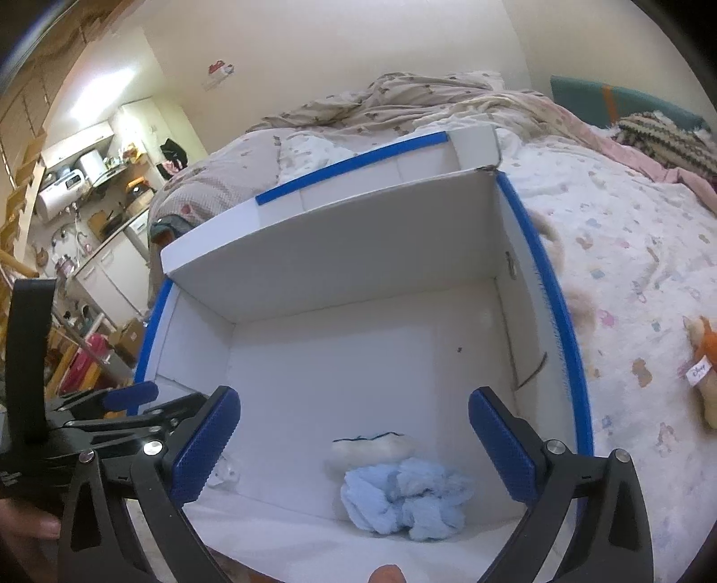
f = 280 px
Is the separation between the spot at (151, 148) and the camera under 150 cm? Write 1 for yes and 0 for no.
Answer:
0
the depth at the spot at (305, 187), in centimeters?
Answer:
roughly 41.5 cm
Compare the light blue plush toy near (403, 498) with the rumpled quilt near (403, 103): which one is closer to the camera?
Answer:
the light blue plush toy
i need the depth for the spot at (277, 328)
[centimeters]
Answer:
roughly 31.9 cm
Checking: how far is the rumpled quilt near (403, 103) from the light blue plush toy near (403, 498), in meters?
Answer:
roughly 1.441 m
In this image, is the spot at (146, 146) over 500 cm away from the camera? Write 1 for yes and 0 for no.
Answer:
0
